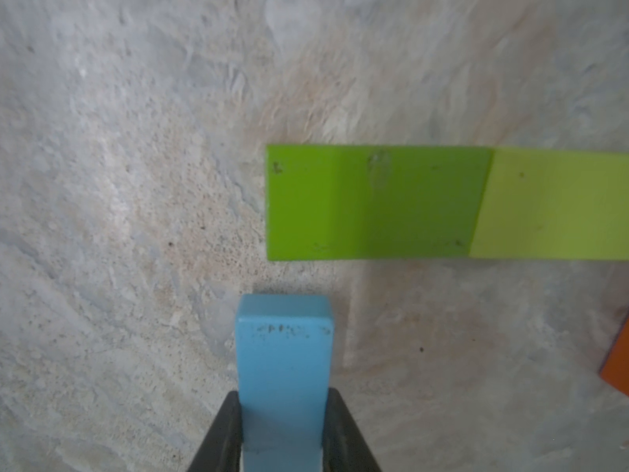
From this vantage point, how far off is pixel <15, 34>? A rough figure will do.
About 6 cm.

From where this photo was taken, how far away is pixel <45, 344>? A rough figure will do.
About 8 cm.

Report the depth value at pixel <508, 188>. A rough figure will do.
About 9 cm.

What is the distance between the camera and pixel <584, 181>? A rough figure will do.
About 9 cm.

